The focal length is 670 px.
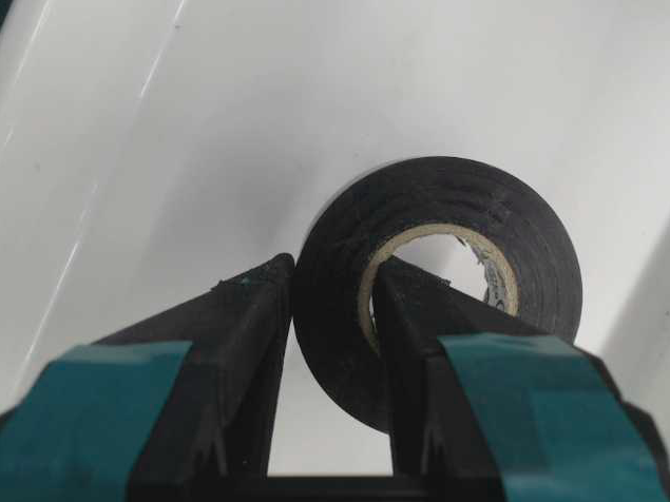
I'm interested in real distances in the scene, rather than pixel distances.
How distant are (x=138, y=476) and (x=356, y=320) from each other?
0.079 meters

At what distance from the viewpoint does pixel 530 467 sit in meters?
0.072

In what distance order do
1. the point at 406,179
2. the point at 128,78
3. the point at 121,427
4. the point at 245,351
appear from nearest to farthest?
the point at 121,427
the point at 245,351
the point at 406,179
the point at 128,78

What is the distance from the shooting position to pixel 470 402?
85 mm

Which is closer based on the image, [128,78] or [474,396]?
[474,396]

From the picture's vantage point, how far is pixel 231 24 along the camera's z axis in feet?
0.640

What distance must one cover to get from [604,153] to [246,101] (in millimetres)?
108

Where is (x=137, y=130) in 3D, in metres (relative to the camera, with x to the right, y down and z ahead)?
(-0.058, -0.036, 0.198)

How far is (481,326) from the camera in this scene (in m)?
0.109

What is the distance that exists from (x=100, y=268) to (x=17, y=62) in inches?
2.64

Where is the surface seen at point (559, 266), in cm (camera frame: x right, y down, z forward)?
(4.7, 0.3, 14.1)

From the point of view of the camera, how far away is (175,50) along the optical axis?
19.6 centimetres

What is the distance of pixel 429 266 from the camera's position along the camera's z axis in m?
0.195

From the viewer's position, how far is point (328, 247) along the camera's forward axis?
0.465 feet

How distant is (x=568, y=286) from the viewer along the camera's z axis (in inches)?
5.60

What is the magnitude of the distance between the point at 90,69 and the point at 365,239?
0.092 metres

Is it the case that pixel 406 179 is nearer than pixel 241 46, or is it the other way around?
pixel 406 179

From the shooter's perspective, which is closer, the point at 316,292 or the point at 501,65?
the point at 316,292

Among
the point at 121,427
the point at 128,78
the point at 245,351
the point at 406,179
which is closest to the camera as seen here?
the point at 121,427

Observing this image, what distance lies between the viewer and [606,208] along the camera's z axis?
0.203m

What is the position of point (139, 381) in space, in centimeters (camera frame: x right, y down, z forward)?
(-2.4, 1.6, 8.3)

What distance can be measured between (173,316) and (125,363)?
2.6 centimetres
